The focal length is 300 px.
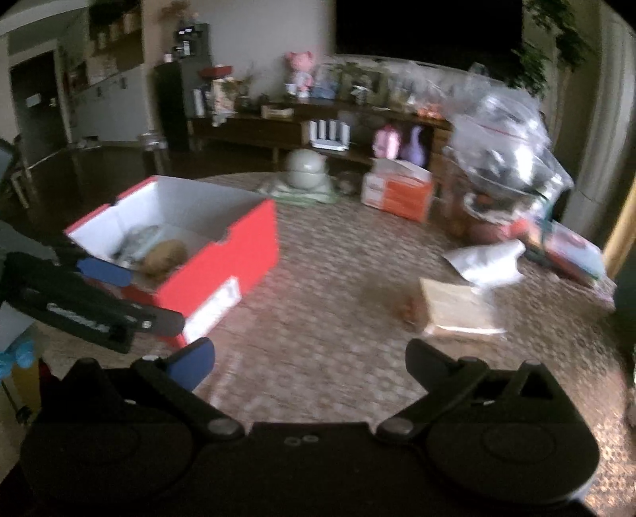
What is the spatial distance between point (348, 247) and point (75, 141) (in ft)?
17.510

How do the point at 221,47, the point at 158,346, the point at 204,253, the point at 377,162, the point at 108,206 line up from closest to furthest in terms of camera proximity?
the point at 204,253 < the point at 158,346 < the point at 108,206 < the point at 377,162 < the point at 221,47

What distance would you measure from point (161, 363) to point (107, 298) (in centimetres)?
7.1

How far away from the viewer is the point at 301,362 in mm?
319

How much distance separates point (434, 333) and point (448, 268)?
0.170m

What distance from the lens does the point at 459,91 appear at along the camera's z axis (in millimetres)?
1390

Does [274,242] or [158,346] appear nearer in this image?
[158,346]

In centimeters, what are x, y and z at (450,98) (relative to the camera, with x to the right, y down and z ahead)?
(82.0, -103.3, 140.7)

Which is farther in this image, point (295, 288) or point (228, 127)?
point (228, 127)

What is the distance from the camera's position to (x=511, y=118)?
13.72 inches

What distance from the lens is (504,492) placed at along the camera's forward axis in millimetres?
31

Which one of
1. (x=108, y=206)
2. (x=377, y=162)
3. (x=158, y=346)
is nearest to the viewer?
(x=158, y=346)

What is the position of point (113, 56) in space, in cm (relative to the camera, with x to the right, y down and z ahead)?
(-247.1, -268.0, 230.3)

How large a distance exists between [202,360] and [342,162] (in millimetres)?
2072

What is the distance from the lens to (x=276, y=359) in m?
0.321

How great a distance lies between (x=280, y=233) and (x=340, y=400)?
315 mm

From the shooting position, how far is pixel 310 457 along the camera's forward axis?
0.048 metres

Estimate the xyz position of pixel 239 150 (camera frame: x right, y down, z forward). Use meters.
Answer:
(-0.617, -1.022, 2.299)

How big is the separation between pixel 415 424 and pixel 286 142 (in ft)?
6.890

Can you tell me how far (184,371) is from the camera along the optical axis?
0.097 m

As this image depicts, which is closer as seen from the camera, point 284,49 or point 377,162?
point 377,162

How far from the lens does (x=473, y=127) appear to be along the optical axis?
396 mm

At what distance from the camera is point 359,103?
1.650m
